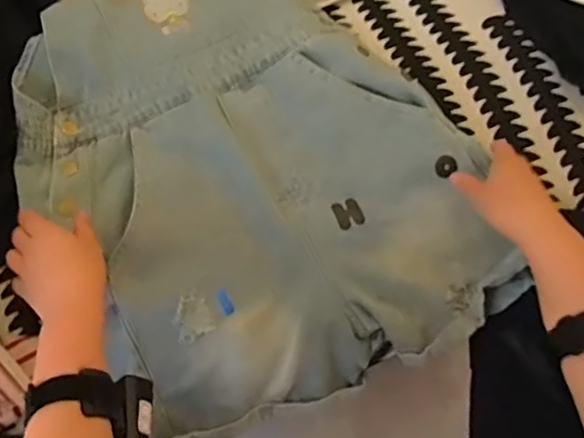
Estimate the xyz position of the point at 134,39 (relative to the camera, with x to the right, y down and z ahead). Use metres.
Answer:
(-0.176, -0.200, 0.616)

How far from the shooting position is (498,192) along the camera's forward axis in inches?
20.61

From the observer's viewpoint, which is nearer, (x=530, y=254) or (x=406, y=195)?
(x=530, y=254)

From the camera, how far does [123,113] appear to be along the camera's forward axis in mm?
603

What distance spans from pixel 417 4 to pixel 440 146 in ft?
0.74

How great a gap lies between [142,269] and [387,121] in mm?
297

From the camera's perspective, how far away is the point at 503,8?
718 mm

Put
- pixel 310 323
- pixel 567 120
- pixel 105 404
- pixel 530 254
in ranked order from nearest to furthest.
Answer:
pixel 105 404 → pixel 530 254 → pixel 310 323 → pixel 567 120

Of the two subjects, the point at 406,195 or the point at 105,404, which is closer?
the point at 105,404

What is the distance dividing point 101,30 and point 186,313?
1.052 feet

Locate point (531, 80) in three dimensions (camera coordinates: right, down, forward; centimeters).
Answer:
(27.4, -16.0, 67.7)

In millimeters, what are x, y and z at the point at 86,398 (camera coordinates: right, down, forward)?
(-146, 126, 404)

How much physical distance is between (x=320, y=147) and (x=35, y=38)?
33.4 cm

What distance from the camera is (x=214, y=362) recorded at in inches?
23.13

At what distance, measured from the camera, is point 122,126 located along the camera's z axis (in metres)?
0.60

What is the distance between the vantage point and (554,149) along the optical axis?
0.66m

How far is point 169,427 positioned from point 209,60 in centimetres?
38.7

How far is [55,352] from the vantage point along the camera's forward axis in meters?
0.42

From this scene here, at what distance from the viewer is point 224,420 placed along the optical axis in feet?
1.97

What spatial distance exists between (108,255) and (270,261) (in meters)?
0.16

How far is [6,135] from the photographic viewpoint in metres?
0.57

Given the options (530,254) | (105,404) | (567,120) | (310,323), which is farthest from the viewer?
(567,120)

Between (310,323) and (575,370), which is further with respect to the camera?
(310,323)
